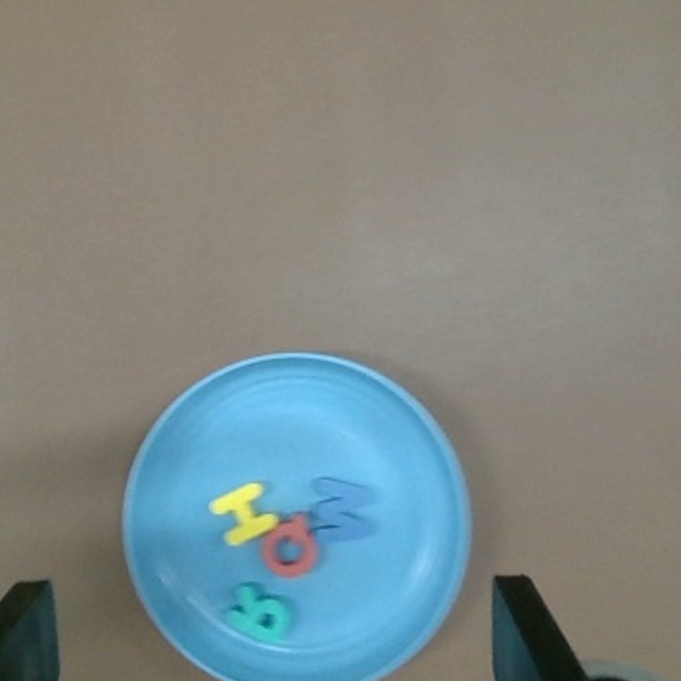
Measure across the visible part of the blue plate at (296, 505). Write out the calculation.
Physical size ~ 19.9 cm
Opposite edges: (123, 524), (469, 524)
Size in pixels = 469 - 123 = 346 px
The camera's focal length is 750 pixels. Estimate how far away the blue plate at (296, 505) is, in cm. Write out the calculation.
Distance from the camera = focal length * physical size / size in pixels = 750 * 19.9 / 346 = 43.1 cm
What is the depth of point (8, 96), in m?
0.47
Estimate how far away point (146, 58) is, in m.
0.46
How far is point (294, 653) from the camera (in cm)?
43.5
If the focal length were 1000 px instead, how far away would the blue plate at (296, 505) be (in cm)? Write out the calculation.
Distance from the camera = focal length * physical size / size in pixels = 1000 * 19.9 / 346 = 57.5 cm
